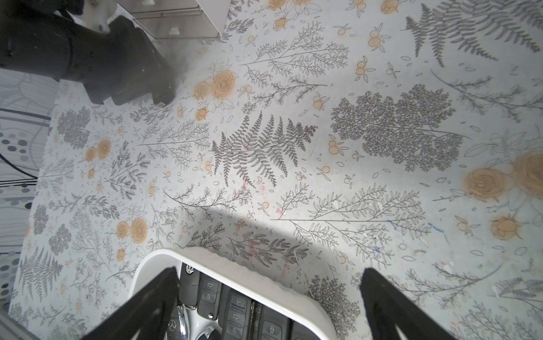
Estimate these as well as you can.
Q: Are my fingertips within 9 centimeters of the black car key at [210, 286]? (yes/no)
A: No
